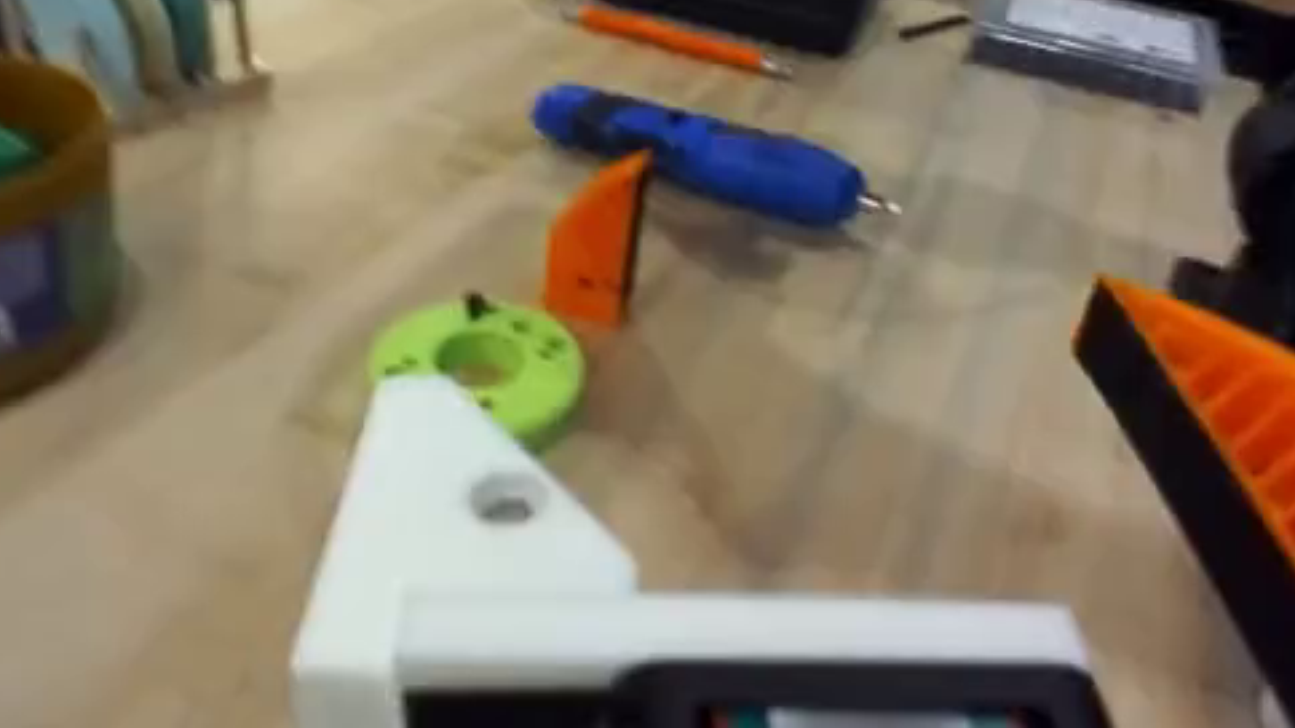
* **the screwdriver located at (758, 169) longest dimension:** 23 cm.
